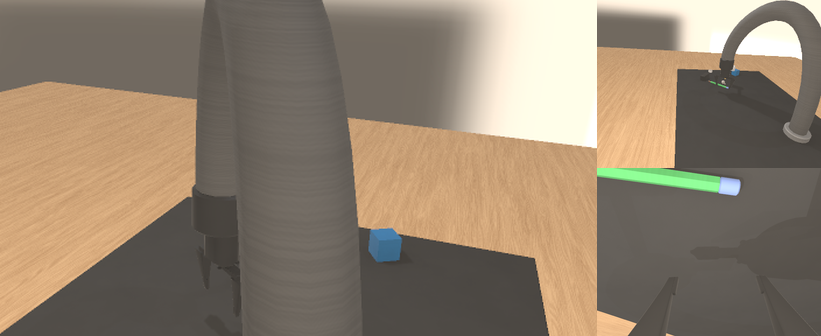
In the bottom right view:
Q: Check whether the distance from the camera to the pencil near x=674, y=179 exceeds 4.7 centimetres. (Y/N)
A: Y.
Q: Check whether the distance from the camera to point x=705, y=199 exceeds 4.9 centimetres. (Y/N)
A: Y.
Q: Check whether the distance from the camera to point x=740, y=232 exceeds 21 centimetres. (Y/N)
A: N.
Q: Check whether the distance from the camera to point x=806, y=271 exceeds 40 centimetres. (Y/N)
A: N.
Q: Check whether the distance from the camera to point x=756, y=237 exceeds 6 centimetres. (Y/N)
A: Y.
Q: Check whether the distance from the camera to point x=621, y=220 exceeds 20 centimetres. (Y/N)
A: N.
